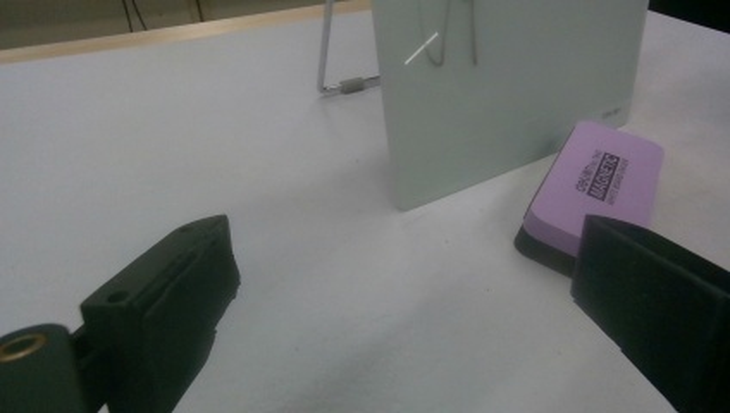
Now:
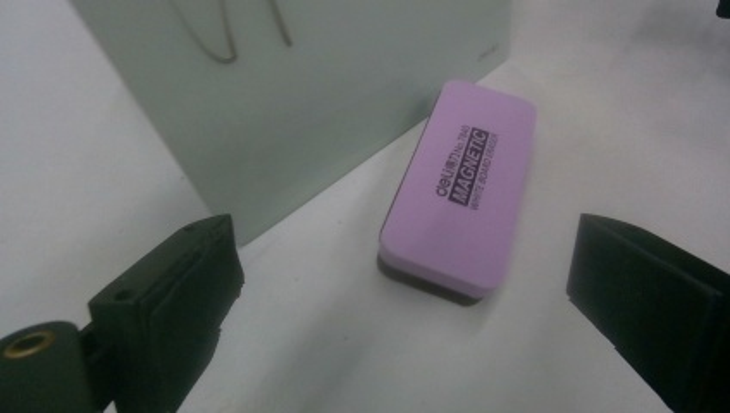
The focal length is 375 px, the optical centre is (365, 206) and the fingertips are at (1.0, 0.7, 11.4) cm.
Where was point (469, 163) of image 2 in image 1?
[604, 174]
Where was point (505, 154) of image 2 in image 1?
[636, 174]
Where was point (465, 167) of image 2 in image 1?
[600, 176]
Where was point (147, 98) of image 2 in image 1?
[388, 74]
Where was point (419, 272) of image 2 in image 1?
[560, 241]
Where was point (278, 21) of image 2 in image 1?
[473, 46]
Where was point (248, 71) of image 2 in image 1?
[449, 77]
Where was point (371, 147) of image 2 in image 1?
[509, 164]
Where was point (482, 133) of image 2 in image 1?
[614, 157]
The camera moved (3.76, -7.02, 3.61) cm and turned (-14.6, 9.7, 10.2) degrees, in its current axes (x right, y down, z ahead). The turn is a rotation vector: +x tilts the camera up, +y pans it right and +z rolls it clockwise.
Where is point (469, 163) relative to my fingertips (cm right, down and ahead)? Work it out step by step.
Match in image 1: (604, 174)
Lens distortion: small
With the camera's turn undone = (604, 174) rotated by (14.6, -9.7, -10.2) degrees = (518, 44)
Parallax in y = 44 − 163 = -119 px
Pixels from centre = 44 − 206 = -162 px
Depth = (focal length × move down − pixels from centre × move ahead) ÷ parallax = (375 × (-7.02) − (-162) × 3.61) ÷ (-119) = (-2632.5 − (-584.82)) ÷ (-119) = -2047.68 ÷ (-119) = 17.2 cm
Right of the camera = (x − centre x) × depth ÷ focal length = (469 − 365) × 17.2 ÷ 375 = 4.8 cm
Down from the camera = (y − centre y) × depth ÷ focal length = (163 − 206) × 17.2 ÷ 375 = -2.0 cm
From the fingertips = (right, down, depth) − fingertips = (4.8, -2.0, 17.2) − (1.0, 0.7, 11.4) = (3.8, -2.7, 5.8) cm
Between the fingers? no
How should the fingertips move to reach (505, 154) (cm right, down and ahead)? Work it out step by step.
Match in image 1: (636, 174)
Lens distortion: small
With the camera's turn undone = (636, 174) rotated by (14.6, -9.7, -10.2) degrees = (546, 40)
Parallax in y = 40 − 154 = -114 px
Pixels from centre = 40 − 206 = -166 px
Depth = (focal length × move down − pixels from centre × move ahead) ÷ parallax = (375 × (-7.02) − (-166) × 3.61) ÷ (-114) = (-2632.5 − (-599.26)) ÷ (-114) = -2033.24 ÷ (-114) = 17.8 cm
Right of the camera = (x − centre x) × depth ÷ focal length = (505 − 365) × 17.8 ÷ 375 = 6.6 cm
Down from the camera = (y − centre y) × depth ÷ focal length = (154 − 206) × 17.8 ÷ 375 = -2.5 cm
From the fingertips = (right, down, depth) − fingertips = (6.6, -2.5, 17.8) − (1.0, 0.7, 11.4) = (5.6, -3.2, 6.4) cm
Between the fingers? no
